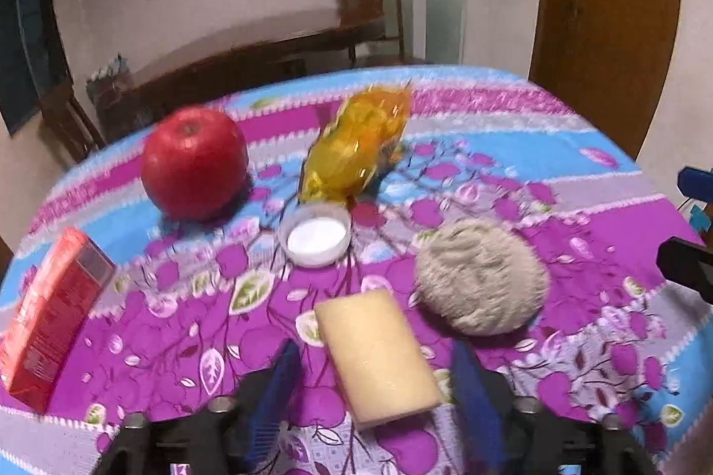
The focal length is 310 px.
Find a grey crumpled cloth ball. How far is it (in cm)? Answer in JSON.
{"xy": [482, 284], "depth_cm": 11.4}
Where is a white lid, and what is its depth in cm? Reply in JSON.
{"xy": [318, 234], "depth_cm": 17.2}
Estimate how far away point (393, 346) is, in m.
0.104
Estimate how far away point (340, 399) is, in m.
0.118
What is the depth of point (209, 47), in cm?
73.9
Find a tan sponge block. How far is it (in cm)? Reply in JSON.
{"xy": [379, 357], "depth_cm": 10.2}
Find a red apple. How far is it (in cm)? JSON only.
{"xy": [195, 168], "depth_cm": 15.3}
